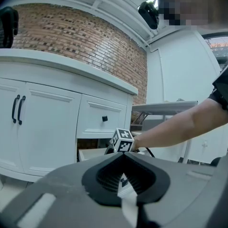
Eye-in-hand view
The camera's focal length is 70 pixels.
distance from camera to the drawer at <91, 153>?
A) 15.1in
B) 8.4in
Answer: A) 15.1in
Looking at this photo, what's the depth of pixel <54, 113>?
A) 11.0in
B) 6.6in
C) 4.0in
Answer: A) 11.0in
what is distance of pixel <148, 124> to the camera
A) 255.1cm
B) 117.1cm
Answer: B) 117.1cm
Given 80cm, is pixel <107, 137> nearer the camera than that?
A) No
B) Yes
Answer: B) Yes
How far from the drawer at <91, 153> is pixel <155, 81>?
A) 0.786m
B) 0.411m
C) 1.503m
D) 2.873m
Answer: C) 1.503m
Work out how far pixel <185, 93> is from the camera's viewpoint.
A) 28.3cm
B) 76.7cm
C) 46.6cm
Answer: B) 76.7cm
